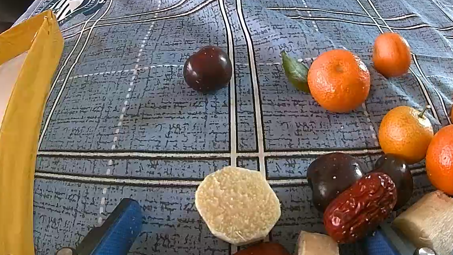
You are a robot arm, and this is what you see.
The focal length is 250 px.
The width across the dark plum at (208, 68) works out to 2.9 centimetres.
Weighing the wrinkled red date at (356, 212) against the blue plaid cloth for camera distance, the nearer is the wrinkled red date.
The dark plum at (208, 68) sits 13.8 centimetres from the camera.
